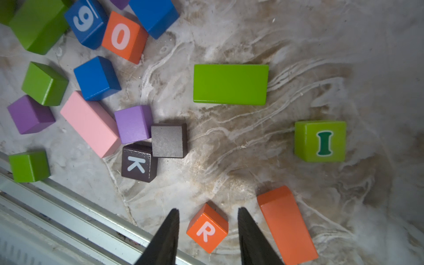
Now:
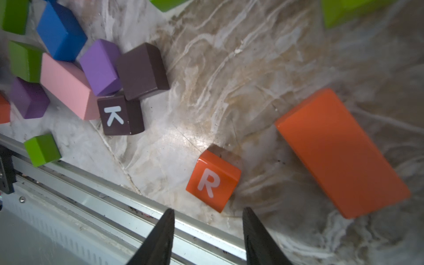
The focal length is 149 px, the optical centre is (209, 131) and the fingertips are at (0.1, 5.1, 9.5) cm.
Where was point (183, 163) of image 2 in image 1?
[184, 208]
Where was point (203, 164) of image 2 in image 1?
[205, 217]
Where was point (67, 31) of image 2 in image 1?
[109, 86]
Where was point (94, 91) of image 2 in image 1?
[122, 140]
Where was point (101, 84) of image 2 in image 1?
[132, 138]
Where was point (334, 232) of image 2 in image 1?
out of view
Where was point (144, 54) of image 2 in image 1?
[178, 132]
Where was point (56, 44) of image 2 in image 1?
[94, 92]
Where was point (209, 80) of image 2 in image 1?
[219, 157]
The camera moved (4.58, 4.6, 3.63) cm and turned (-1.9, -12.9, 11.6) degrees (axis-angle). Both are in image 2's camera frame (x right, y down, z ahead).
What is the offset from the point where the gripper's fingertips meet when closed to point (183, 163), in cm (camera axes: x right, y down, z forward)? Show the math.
Match in image 1: (184, 208)
Lens distortion: small
Without the rotation = (184, 208) rotated by (1.9, 12.9, -11.6) degrees = (233, 202)
Shift in x = 233 - 183 = 50 px
Pixels from centre = 233 - 209 = 24 px
Depth = (focal length × move right - pixels from centre × move ahead) / shift = (149 × 4.58 - 24 × 3.63) / 50 = (682.42 - 87.12) / 50 = 595.3 / 50 = 11.9 cm
Right of the camera ≈ -2.0 cm
Down from the camera ≈ 2.3 cm
From the fingertips = (right, down, depth) - fingertips = (-2.0, 2.3, 11.9) - (0.1, 5.1, 9.5) = (-2.1, -2.8, 2.4) cm
If I closed now, would that point be between the fingertips? no
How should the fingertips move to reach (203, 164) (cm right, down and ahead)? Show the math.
Match in image 1: (205, 217)
Lens distortion: small
Without the rotation = (205, 217) rotated by (1.9, 12.9, -11.6) degrees = (256, 209)
Shift in x = 256 - 203 = 53 px
Pixels from centre = 256 - 209 = 47 px
Depth = (focal length × move right - pixels from centre × move ahead) / shift = (149 × 4.58 - 47 × 3.63) / 53 = (682.42 - 170.61) / 53 = 511.81 / 53 = 9.7 cm
Right of the camera ≈ -0.4 cm
Down from the camera ≈ 1.9 cm
From the fingertips = (right, down, depth) - fingertips = (-0.4, 1.9, 9.7) - (0.1, 5.1, 9.5) = (-0.5, -3.2, 0.2) cm
If I closed now, would that point be between the fingertips? no
